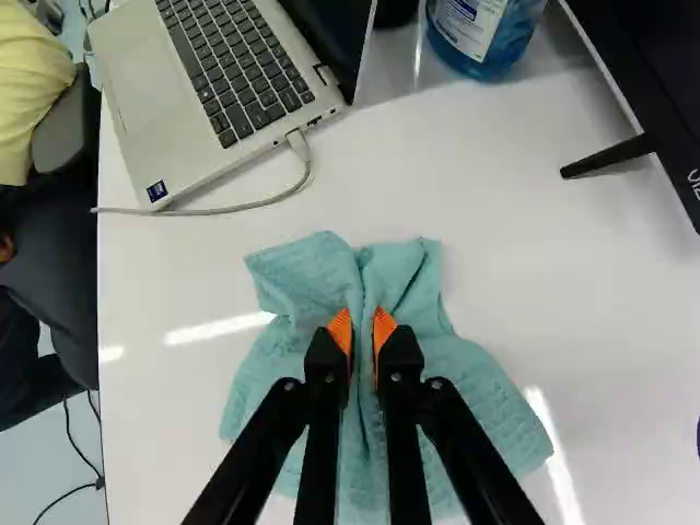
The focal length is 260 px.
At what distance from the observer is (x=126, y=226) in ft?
0.837

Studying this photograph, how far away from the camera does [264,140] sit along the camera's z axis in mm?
249

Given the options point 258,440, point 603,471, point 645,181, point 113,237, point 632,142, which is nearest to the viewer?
point 258,440

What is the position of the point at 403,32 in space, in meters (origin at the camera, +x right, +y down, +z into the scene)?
(0.047, -0.261, 0.279)

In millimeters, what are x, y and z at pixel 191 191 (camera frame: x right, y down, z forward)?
(-165, -79, 256)

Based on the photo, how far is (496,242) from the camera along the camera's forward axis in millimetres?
222

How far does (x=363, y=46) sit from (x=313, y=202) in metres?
0.131

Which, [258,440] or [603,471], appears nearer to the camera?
[258,440]

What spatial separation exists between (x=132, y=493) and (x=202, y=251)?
206 mm

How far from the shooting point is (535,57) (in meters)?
0.258

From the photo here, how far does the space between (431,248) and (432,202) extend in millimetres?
47

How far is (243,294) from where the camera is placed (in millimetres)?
229

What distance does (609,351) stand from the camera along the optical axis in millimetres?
196

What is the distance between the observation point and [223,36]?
287mm

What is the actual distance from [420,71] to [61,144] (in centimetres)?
50.7

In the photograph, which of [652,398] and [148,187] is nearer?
[652,398]

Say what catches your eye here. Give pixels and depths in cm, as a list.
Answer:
- laptop [235,66]: 27.2 cm
- towel [481,383]: 18.9 cm
- blue bottle [481,33]: 21.5 cm

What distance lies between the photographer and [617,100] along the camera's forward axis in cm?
23.8
